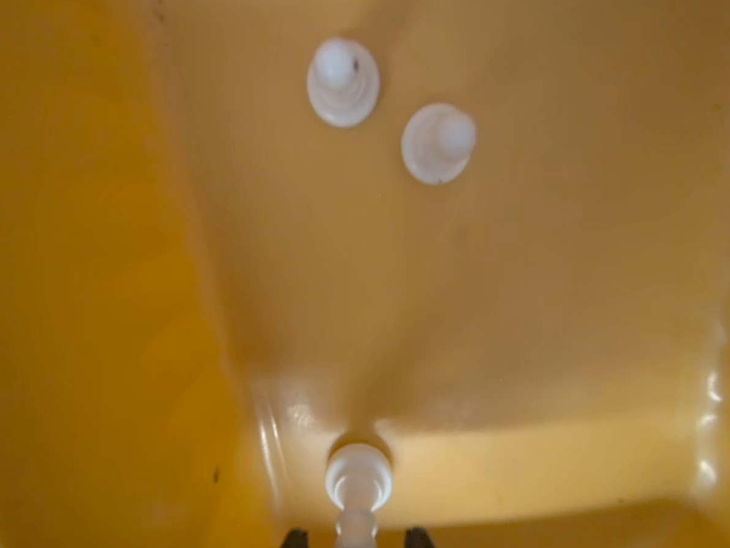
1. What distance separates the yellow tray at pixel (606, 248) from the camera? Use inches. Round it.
About 4 in
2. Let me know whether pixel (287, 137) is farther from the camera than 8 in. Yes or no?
No
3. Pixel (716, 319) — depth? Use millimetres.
About 110 mm
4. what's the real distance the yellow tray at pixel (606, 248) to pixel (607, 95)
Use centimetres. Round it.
About 3 cm
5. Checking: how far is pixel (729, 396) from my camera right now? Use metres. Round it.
About 0.11 m
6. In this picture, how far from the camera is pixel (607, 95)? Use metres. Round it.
About 0.10 m
